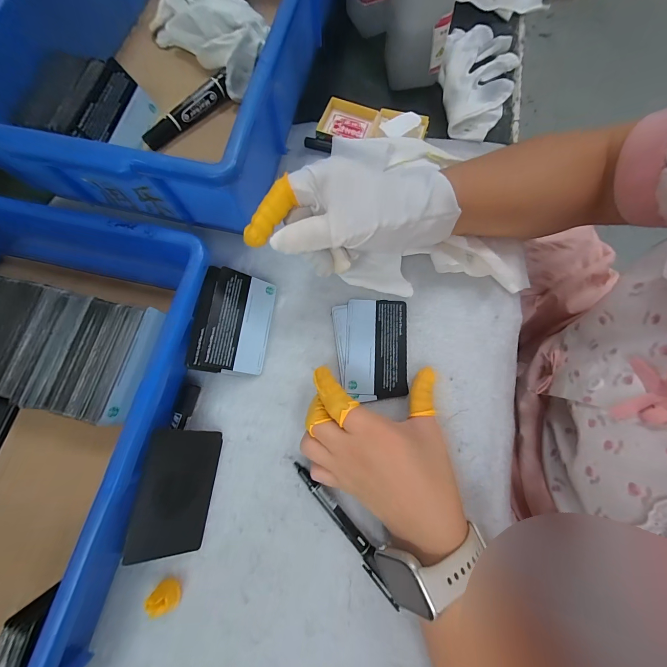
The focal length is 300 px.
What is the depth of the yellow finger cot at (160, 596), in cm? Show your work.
Edges: (180, 579), (149, 617)
True size ≈ 3.6 cm
Apparent size = √((180 − 149)² + (617 − 579)²) = 49 px
Depth = focal length × true size / apparent size = 300 × 3.6 / 49 = 22.0 cm
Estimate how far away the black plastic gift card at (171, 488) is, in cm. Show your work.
Edges: (187, 430), (160, 558)
True size ≈ 10.2 cm
Apparent size = √((187 − 160)² + (558 − 430)²) = 131 px
Depth = focal length × true size / apparent size = 300 × 10.2 / 131 = 23.4 cm
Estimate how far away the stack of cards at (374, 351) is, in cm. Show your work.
Edges: (368, 299), (368, 402)
True size ≈ 9.1 cm
Apparent size = 402 − 299 = 103 px
Depth = focal length × true size / apparent size = 300 × 9.1 / 103 = 26.5 cm
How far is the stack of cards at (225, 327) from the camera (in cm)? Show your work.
Edges: (233, 269), (213, 372)
True size ≈ 9.1 cm
Apparent size = √((233 − 213)² + (372 − 269)²) = 105 px
Depth = focal length × true size / apparent size = 300 × 9.1 / 105 = 26.0 cm
